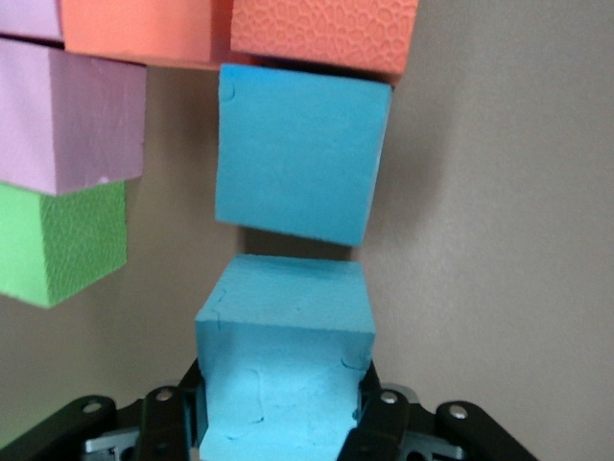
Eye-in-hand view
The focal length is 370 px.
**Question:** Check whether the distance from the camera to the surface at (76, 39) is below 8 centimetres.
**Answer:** No.

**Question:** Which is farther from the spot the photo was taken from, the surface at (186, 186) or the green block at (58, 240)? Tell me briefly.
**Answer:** The surface at (186, 186) lies farther out.

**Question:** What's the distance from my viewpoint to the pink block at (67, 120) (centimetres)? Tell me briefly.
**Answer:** The pink block at (67, 120) sits about 15.6 centimetres away.

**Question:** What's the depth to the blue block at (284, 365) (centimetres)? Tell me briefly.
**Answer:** 12.5 centimetres or so.

